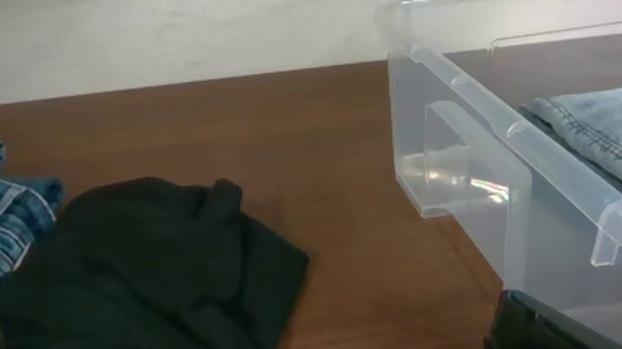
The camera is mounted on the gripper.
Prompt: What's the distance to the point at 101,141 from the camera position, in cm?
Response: 49.5 centimetres

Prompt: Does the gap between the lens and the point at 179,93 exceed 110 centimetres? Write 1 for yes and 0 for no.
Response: 0

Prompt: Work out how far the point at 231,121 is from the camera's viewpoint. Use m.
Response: 0.519 metres

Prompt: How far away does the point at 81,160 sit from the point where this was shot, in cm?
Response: 46.5 centimetres

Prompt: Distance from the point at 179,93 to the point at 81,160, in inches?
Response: 6.1 inches

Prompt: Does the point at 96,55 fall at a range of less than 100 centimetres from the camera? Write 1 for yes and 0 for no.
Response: 1

